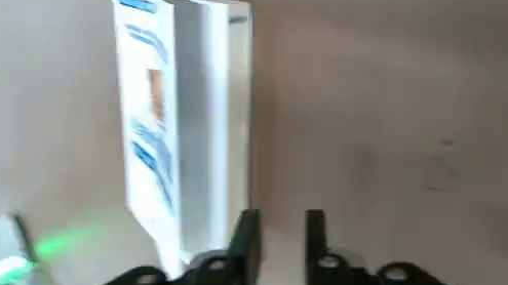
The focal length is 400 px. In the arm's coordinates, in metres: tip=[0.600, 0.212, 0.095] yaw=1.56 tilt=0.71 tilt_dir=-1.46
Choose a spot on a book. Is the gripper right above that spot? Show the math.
Book: pixel (156, 118)
Going straight down, the gripper lands at: (397, 158)
Gap right in the image ≈ -0.203 m
Gap up in the image ≈ -0.004 m
Image right, in the arm's axes = (cos(yaw), sin(yaw)) = (cos(1.56), sin(1.56)) = (0.011, 1.000)
Image up, in the arm's axes = (-sin(yaw), cos(yaw)) = (-1.000, 0.011)
Move = gap right * image right + gap up * image up = -0.203 * (0.011, 1.000) + (-0.004) * (-1.000, 0.011) = (0.002, -0.203) m
Target = tip + move = (0.600, 0.212) + (0.002, -0.203) = (0.602, 0.009) m
Distance to move = sqrt(0.002^2 + (-0.203)^2) = 0.203 m
Lined up (within 0.02 m)? 0.203 >= 0.02, so no
